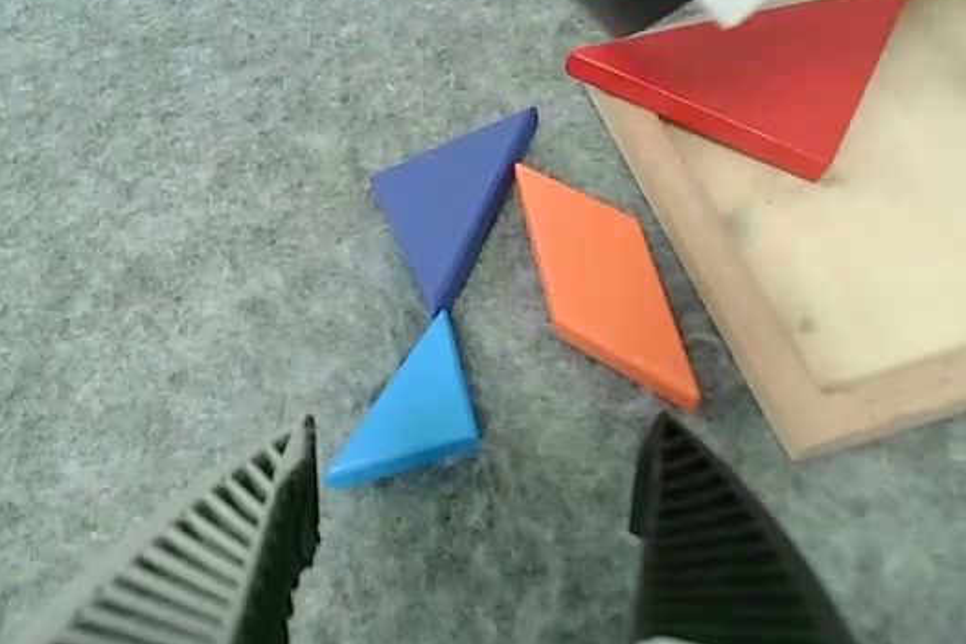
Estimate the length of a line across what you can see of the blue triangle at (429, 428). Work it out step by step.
True size: about 2.3 cm
Opposite edges: (381, 394), (465, 454)
Size in pixels = sqrt((465 - 381)^2 + (454 - 394)^2) = 103 px
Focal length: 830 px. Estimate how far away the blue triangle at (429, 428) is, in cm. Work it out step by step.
Distance = focal length * true size / size in pixels = 830 * 2.3 / 103 = 18.5 cm
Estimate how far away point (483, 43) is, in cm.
24.4
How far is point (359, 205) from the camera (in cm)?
22.3
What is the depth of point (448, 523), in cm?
17.7
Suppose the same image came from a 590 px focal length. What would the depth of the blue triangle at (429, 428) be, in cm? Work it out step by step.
Distance = focal length * true size / size in pixels = 590 * 2.3 / 103 = 13.2 cm
